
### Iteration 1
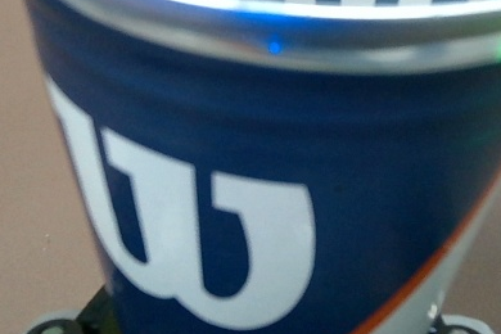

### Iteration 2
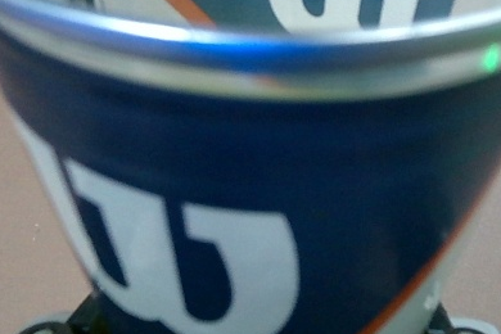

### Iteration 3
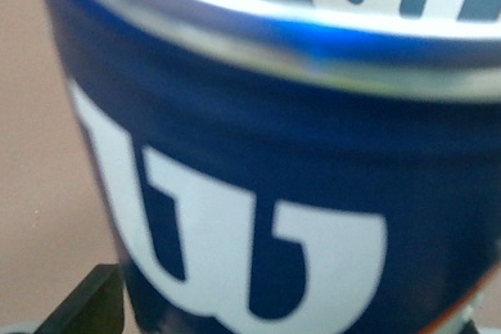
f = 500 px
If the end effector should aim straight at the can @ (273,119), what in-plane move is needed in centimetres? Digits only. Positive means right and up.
(0.6, 6.9)

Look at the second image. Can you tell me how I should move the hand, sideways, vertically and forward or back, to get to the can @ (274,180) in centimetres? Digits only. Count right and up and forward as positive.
(0.7, 6.1, -9.2)

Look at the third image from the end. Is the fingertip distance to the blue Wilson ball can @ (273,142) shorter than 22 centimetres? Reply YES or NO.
YES

